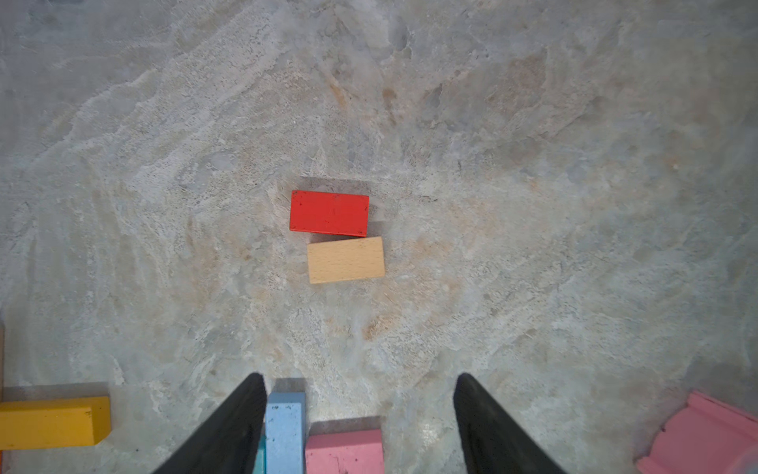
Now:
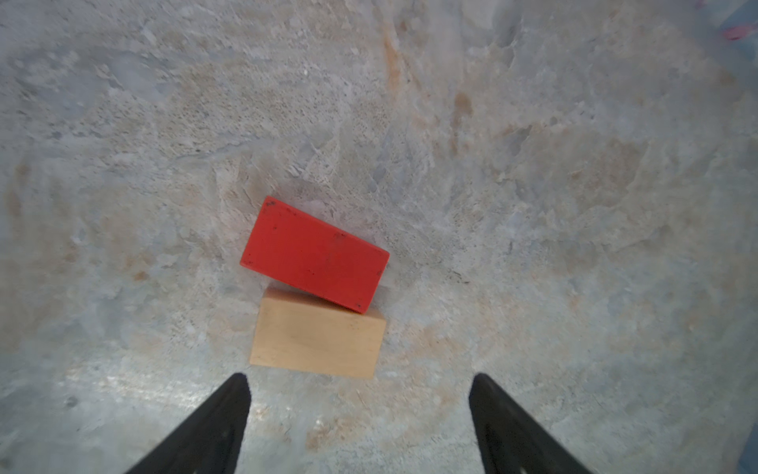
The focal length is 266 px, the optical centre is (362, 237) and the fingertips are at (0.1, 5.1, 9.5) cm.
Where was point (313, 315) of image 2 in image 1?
[336, 246]
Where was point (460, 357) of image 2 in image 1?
[451, 252]
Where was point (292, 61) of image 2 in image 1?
[286, 120]
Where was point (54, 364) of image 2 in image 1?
[221, 314]
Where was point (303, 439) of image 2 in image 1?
[360, 333]
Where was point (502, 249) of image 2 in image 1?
[454, 168]
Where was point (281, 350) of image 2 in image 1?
[325, 271]
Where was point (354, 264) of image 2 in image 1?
[350, 208]
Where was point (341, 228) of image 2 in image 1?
[337, 192]
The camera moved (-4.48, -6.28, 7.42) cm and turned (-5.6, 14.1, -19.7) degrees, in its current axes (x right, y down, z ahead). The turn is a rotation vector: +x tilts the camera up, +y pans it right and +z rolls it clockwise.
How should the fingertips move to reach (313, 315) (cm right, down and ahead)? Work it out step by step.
Same point in image 1: (336, 246)
Lens distortion: small
With the camera's turn undone = (336, 246) rotated by (5.6, -14.1, 19.7) degrees = (271, 199)
Disparity in y = 199 - 315 = -116 px
Pixels from centre = 199 - 237 = -38 px
Depth = (focal length * move down - pixels from centre * move ahead) / disparity = (266 * (-6.28) - (-38) * 7.42) / (-116) = (-1670.48 - (-281.96)) / (-116) = -1388.52 / (-116) = 12.0 cm
Right of the camera: about -2.2 cm
Down from the camera: about 3.3 cm
From the fingertips = (right, down, depth) - fingertips = (-2.2, 3.3, 12.0) - (0.1, 5.1, 9.5) = (-2.3, -1.8, 2.5) cm
Between the fingers? no
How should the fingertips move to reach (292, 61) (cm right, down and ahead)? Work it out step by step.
Same point in image 1: (286, 120)
Lens distortion: small, but non-square pixels can throw off triangulation
Estimated depth: about 12.1 cm
Right of the camera: about -3.2 cm
Down from the camera: about -7.5 cm
From the fingertips = (right, down, depth) - fingertips = (-3.2, -7.5, 12.1) - (0.1, 5.1, 9.5) = (-3.3, -12.6, 2.6) cm
Between the fingers? no
